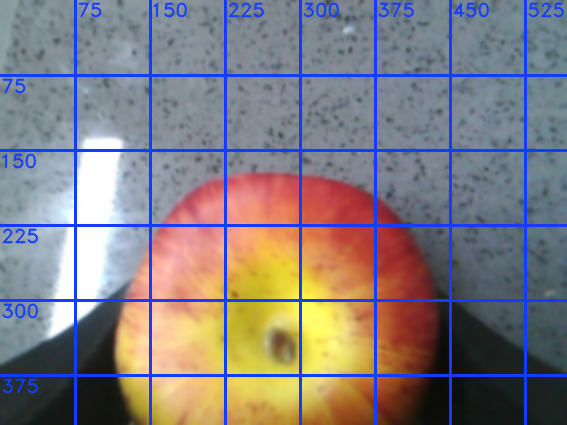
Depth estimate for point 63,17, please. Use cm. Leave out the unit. 17.1
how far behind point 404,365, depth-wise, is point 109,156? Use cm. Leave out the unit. 7.8
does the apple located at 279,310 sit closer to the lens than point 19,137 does yes
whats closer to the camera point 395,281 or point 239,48 point 395,281
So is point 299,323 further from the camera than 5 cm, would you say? yes
